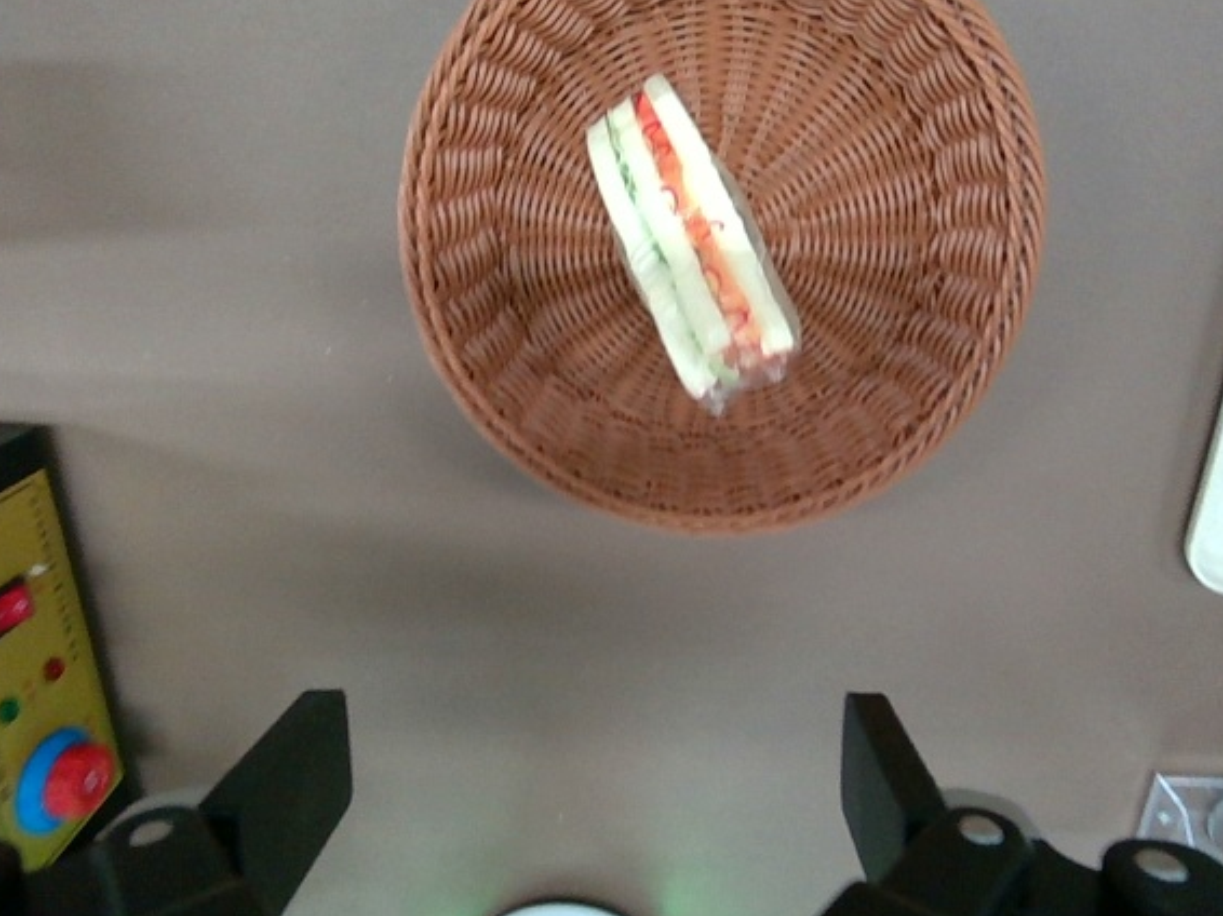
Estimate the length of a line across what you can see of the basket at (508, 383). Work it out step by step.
Real size ~ 28.9 cm
Opposite edges: (398, 218), (1042, 218)
Apparent size = 1042 - 398 = 644 px
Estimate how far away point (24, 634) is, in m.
0.468
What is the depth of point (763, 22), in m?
0.385
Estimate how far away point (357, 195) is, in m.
0.432
